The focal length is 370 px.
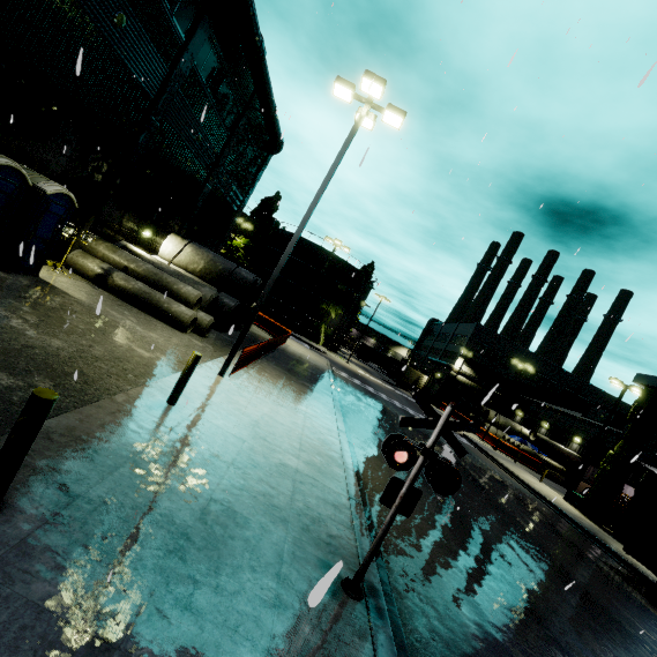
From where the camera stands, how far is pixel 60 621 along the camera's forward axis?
2.85 metres

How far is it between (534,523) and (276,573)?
1630 cm

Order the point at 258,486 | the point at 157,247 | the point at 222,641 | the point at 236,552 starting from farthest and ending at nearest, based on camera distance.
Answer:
the point at 157,247
the point at 258,486
the point at 236,552
the point at 222,641

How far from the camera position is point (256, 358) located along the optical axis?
56.8ft

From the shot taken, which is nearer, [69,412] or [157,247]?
[69,412]

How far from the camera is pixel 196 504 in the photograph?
5068 millimetres

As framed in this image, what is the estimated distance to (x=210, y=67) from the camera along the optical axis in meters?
18.4

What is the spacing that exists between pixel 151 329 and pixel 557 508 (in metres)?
25.0

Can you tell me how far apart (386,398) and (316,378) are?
13.7 meters

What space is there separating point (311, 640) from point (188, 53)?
20.4 metres

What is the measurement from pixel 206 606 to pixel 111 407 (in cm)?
388

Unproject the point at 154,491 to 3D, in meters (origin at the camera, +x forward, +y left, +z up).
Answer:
(4.84, 2.30, -2.14)

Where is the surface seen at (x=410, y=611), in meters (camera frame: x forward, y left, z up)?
(5.89, -1.26, -4.38)

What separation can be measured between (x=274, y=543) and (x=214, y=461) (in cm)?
186

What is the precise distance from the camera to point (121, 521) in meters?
4.09

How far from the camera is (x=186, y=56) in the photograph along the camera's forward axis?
15.8 meters

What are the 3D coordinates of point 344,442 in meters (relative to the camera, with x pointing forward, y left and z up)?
(11.76, -0.49, -3.60)

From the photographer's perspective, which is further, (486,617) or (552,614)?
(552,614)

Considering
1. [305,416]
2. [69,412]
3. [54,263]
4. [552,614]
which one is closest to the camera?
[69,412]

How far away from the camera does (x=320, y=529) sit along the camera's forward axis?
20.3ft

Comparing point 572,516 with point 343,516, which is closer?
point 343,516

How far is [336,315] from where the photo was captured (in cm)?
5302

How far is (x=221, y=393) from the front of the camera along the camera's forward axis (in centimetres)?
1003
